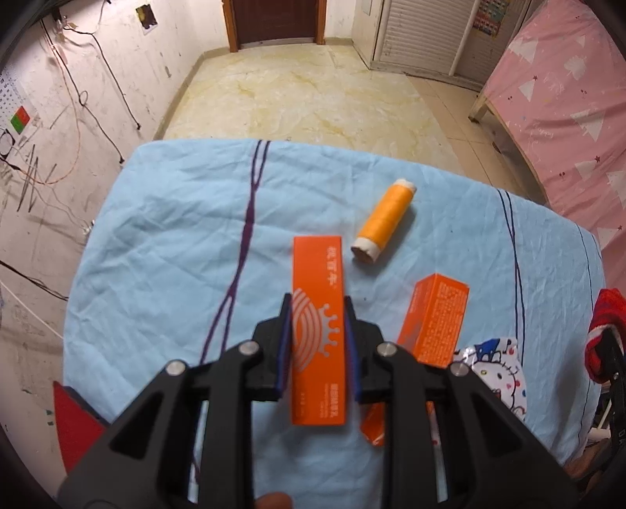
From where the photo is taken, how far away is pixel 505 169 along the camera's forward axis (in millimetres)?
1209

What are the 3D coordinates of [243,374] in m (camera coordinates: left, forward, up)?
(0.024, 0.068, -0.041)

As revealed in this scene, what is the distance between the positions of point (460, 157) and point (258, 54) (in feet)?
6.197

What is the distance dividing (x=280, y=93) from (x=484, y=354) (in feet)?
5.547

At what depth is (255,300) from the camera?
12.9cm

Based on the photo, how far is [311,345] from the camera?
101 mm

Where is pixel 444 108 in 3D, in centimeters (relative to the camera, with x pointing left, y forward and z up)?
(-94.9, 139.6, 103.8)

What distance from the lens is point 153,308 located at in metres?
0.122

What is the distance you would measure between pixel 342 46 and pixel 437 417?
8.491ft

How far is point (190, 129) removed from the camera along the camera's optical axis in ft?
4.014

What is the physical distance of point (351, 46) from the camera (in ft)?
5.640

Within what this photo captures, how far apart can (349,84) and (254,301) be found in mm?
1774

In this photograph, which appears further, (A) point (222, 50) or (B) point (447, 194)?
(A) point (222, 50)

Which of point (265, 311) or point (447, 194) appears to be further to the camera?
point (447, 194)

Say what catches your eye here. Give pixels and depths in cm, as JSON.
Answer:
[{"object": "light blue creased cloth", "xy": [164, 242], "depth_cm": 13.7}, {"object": "flat orange cardboard carton", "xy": [318, 329], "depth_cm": 10.4}]

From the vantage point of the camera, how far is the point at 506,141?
46.32 inches

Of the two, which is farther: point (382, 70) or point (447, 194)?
point (382, 70)

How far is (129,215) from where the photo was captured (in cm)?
14.0
